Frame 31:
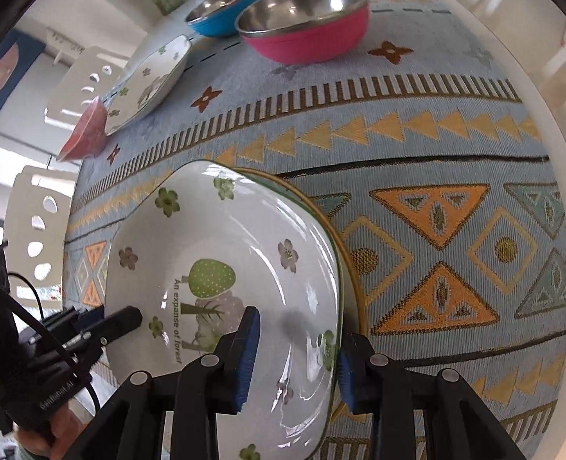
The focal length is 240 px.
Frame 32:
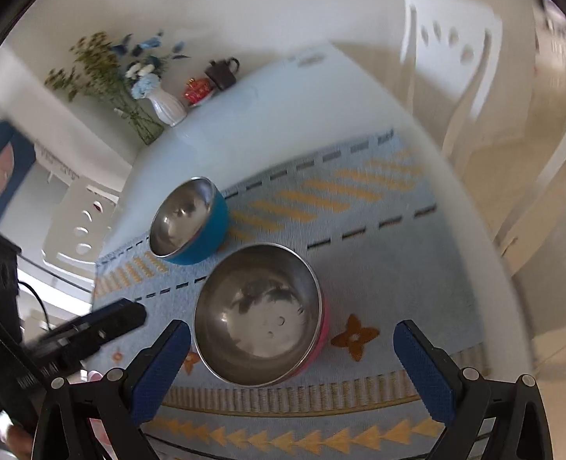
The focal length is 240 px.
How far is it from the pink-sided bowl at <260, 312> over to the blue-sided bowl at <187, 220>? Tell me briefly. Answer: Roughly 17.6 centimeters.
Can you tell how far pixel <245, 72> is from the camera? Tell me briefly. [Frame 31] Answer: 21.7 centimeters.
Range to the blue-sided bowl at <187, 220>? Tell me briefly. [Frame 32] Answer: 32.4 centimeters.
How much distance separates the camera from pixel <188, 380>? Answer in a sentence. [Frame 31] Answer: The depth is 6.2 centimeters.
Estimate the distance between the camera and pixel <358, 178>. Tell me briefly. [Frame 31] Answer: Approximately 14.5 centimeters.
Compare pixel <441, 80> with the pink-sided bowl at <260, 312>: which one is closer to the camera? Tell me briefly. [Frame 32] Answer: Going with the pink-sided bowl at <260, 312>.
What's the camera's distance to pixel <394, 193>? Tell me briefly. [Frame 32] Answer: Close to 25.0 centimeters.
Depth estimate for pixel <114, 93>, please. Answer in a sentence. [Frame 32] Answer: It's roughly 59.1 centimeters from the lens.
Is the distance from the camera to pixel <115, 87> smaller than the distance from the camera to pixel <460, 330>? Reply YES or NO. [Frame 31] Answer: NO.
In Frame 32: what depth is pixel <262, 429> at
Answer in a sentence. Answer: It's roughly 17.9 centimeters from the lens.
